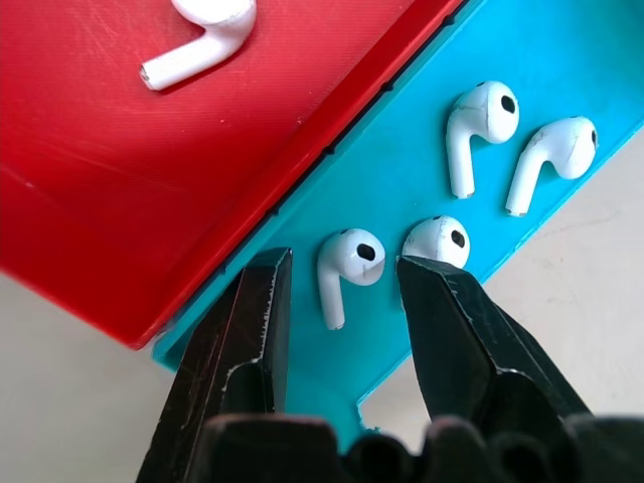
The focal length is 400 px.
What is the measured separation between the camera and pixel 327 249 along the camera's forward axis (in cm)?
11.2

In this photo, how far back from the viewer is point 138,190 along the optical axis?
0.101 metres

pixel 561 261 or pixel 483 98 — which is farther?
pixel 561 261

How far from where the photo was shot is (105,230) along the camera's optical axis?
101 millimetres

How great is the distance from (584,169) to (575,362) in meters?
0.084

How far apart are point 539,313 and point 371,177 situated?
0.087 meters

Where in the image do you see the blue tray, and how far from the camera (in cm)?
[523,60], 11.6 cm

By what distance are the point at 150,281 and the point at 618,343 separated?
177 mm

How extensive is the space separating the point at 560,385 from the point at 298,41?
9.2 centimetres

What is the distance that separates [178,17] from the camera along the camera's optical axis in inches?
3.63

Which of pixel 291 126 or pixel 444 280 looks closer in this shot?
pixel 444 280

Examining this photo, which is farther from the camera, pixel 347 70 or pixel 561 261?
pixel 561 261

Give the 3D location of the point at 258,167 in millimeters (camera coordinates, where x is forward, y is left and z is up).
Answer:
(104, 15, 19)

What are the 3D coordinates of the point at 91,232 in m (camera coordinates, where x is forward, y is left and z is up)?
(0.100, 0.057, 0.002)

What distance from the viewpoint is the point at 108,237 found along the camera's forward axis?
102mm

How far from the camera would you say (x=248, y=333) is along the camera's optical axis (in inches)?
2.56

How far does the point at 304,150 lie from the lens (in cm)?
8.8

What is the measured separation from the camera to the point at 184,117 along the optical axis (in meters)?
0.098
